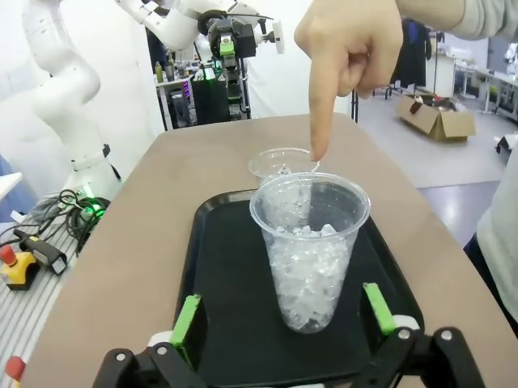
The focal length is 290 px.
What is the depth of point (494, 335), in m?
0.228
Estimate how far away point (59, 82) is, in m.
0.537
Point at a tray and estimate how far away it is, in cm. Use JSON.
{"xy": [252, 349], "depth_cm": 27.0}
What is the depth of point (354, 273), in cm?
34.2
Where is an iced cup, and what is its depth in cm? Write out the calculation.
Pixel: (310, 214)
Endpoints: (277, 297), (322, 173)
Size in pixels = √((322 − 277)² + (297 − 173)²) = 132 px
Physical size ≈ 11.9 cm
Distance = focal length × physical size ÷ size in pixels = 290 × 11.9 ÷ 132 = 26.1 cm
